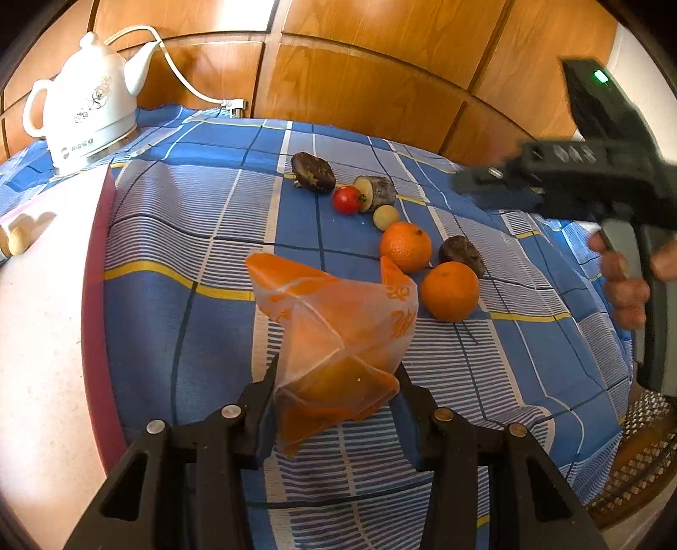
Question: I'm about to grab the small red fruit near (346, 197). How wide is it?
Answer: Approx. 23 mm.

